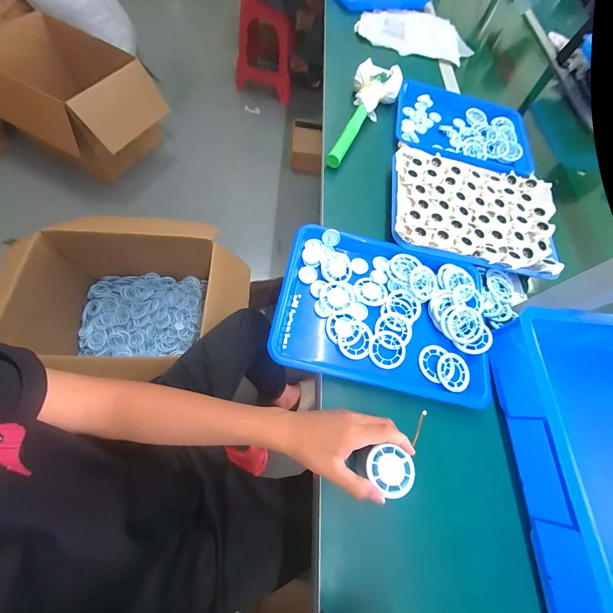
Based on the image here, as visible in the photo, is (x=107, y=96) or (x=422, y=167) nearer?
(x=422, y=167)

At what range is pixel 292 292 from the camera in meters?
0.452

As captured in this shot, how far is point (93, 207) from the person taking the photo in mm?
1389

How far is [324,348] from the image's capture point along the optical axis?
1.400 ft

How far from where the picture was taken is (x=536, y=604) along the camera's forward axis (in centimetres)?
34.3

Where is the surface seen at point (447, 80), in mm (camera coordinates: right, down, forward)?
(453, -725, 888)

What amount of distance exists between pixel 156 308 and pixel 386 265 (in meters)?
0.874

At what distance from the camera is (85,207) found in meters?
1.382

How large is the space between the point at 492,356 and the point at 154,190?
1.642 metres

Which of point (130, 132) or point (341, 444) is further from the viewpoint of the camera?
point (130, 132)

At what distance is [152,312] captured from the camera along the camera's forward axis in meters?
1.016

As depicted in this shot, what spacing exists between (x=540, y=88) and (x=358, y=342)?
1.348 metres

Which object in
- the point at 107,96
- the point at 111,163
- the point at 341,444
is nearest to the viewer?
the point at 341,444

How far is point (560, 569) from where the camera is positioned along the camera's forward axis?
1.080 feet

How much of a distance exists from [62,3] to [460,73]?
2.392 metres

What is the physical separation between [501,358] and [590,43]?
1184 mm

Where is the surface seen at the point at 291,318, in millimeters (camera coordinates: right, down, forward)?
(-23, 19, 435)

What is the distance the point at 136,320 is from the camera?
40.24 inches

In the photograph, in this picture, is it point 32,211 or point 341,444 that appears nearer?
point 341,444

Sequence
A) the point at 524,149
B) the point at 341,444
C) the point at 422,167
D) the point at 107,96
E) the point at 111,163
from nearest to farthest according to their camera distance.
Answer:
the point at 341,444
the point at 422,167
the point at 524,149
the point at 107,96
the point at 111,163

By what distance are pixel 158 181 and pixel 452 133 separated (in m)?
1.398

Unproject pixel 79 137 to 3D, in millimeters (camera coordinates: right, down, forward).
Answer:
(-1008, -749, 1230)

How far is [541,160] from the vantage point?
1.191 m
